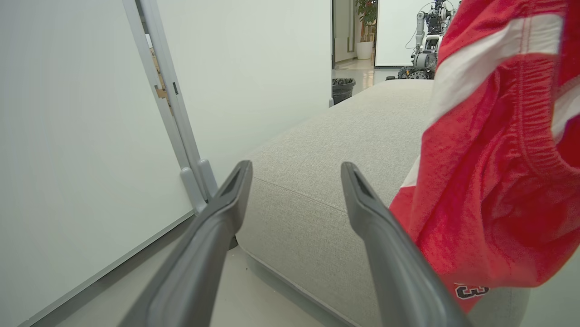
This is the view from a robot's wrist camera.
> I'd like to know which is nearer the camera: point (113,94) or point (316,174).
Point (316,174)
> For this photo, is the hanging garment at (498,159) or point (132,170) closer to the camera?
The hanging garment at (498,159)
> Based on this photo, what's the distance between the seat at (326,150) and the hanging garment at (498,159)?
0.332 metres
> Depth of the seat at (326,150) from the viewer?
0.465 metres
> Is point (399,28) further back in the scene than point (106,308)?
Yes
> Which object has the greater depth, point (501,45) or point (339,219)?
Point (339,219)
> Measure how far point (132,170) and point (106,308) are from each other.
0.371 metres
